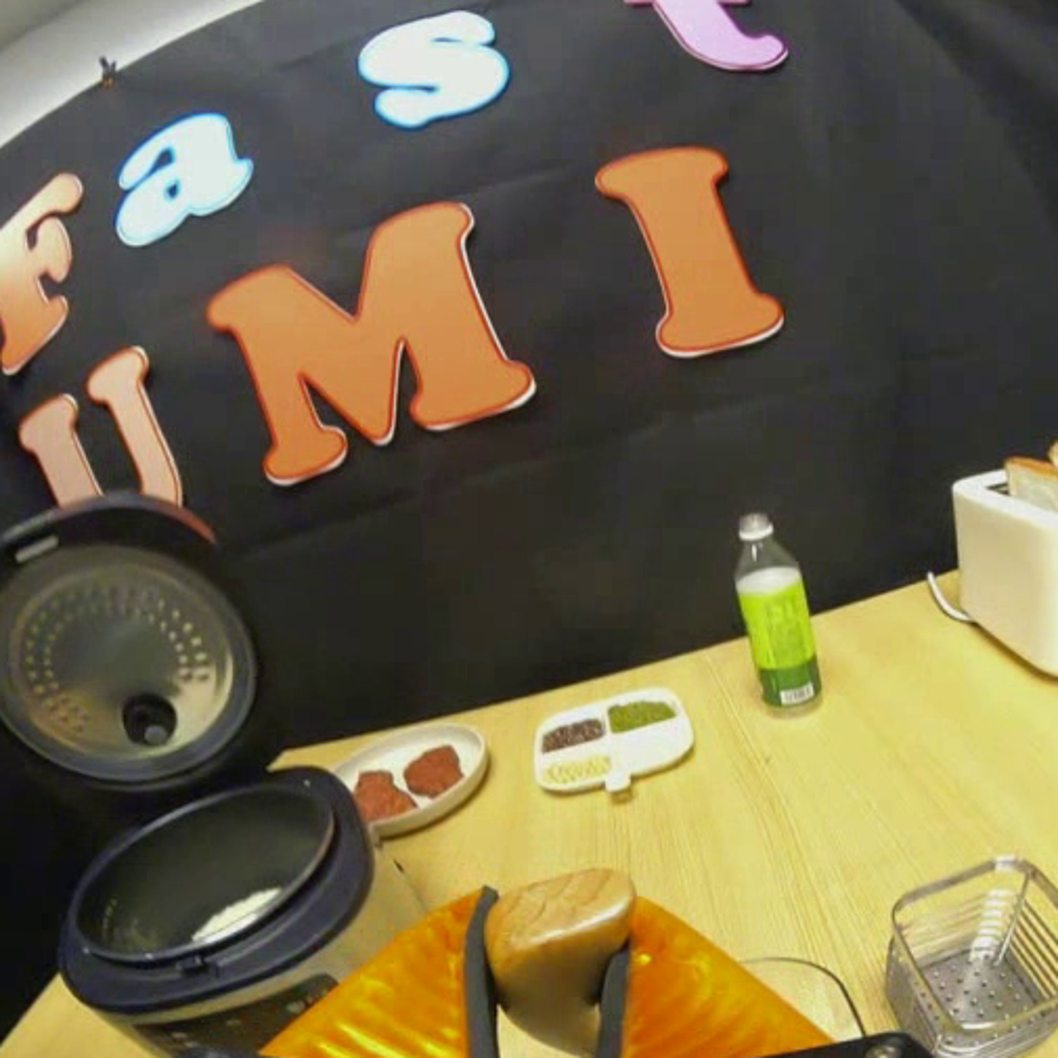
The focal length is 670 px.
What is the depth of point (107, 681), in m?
0.424
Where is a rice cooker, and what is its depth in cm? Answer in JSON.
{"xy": [214, 910], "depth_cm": 43.0}
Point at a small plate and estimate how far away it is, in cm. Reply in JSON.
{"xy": [413, 778], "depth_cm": 72.7}
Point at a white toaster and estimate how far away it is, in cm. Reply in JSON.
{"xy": [1054, 562], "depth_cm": 43.7}
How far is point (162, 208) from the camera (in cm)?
71.5
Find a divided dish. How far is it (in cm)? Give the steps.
Location: (614, 740)
Edge pixels: (533, 769), (692, 720)
Apparent size = √((692 - 533)² + (769 - 720)²) = 166 px
Physical size ≈ 17.3 cm
Depth = focal length × physical size / apparent size = 670 × 17.3 / 166 = 69.8 cm
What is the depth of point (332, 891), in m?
0.319
